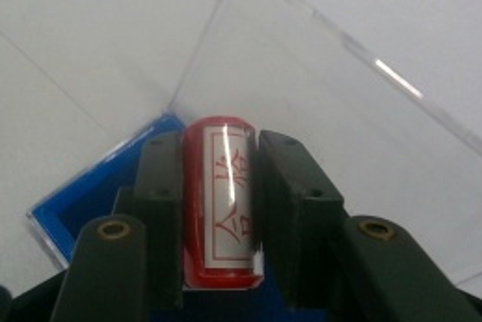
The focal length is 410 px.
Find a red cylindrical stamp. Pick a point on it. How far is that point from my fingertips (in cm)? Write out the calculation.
Where the fingertips would meet: pixel (215, 166), depth: about 11.2 cm
Red cylindrical stamp: pixel (224, 265), depth: about 8.5 cm
Ahead = object depth - fingertip depth = 8.5 - 11.2 = -2.7 cm
Right of the fingertips: about 0.0 cm
Down from the fingertips: about 1.9 cm
Straight-line distance = sqrt(ahead^2 + right^2 + down^2) = sqrt((-2.7)^2 + 0.0^2 + 1.9^2) = 3.3 cm
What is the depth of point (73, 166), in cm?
20.9
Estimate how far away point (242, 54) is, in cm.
24.7
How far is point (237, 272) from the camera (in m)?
0.085
